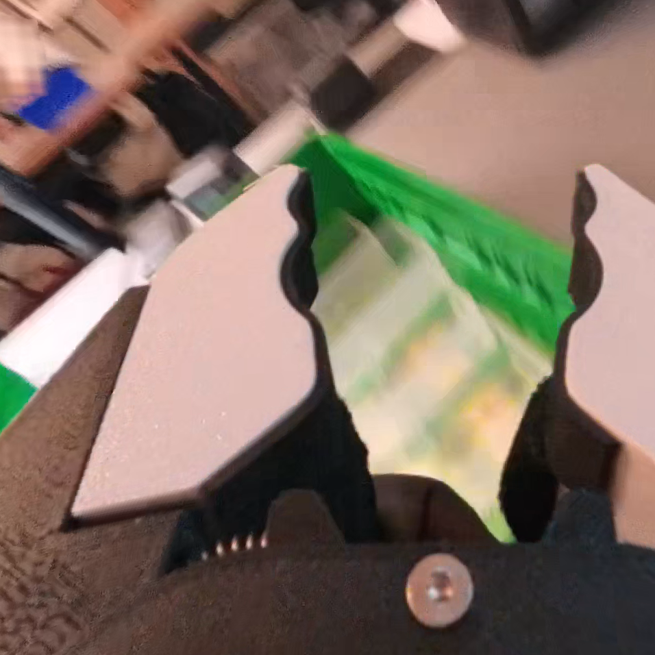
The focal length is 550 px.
Question: Give me the depth of the surface at [392, 447].
Answer: 33.1 centimetres

Question: What's the z-distance of the surface at [51, 503] from the camera?
Answer: 7.3 centimetres

Question: What depth does the camera see the surface at [297, 612] at?
Answer: 5.6 centimetres

Question: What distance is the surface at [592, 596] from the camera at?
Answer: 5.1 centimetres

Question: What is the true 3D distance from the surface at [14, 306] to the surface at [51, 503]?
Answer: 283.1 centimetres

